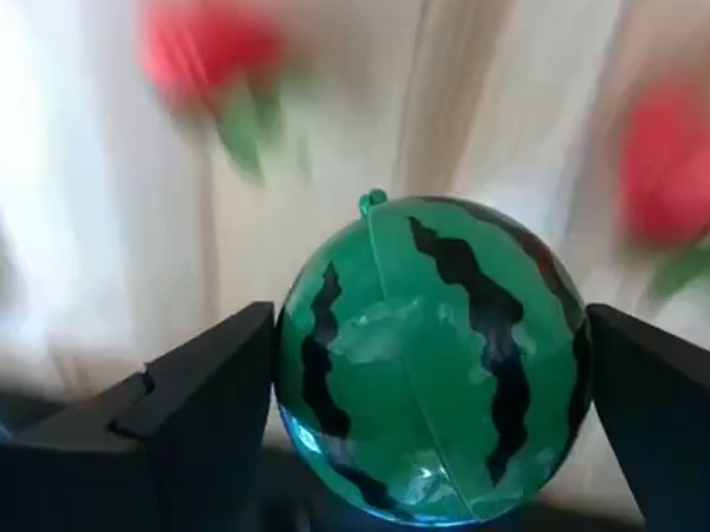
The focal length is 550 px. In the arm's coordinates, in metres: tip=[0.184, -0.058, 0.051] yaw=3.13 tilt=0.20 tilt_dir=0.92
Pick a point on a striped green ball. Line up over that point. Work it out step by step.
Striped green ball: pixel (428, 356)
Going straight down, the gripper lands at: (429, 327)
Error right in the picture ≈ 0.001 m
Error up in the picture ≈ 0.014 m (as if seen from straight overhead; perspective puts the point's pixel below the landing spot)
Picture right, in the arm's axes = (cos(yaw), sin(yaw)) = (cos(3.13), sin(3.13)) = (-1.000, 0.012)
Picture up, in the arm's axes = (-sin(yaw), cos(yaw)) = (-0.012, -1.000)
Move = error right × picture right + error up × picture up = 0.001 × (-1.000, 0.012) + 0.014 × (-0.012, -1.000) = (-0.001, -0.014) m
Target = tip + move = (0.184, -0.058) + (-0.001, -0.014) = (0.183, -0.072) m
Distance to move = √((-0.001)² + (-0.014)²) = 0.014 m
Lined up before the move (within 0.02 m)? 0.014 < 0.02, so yes
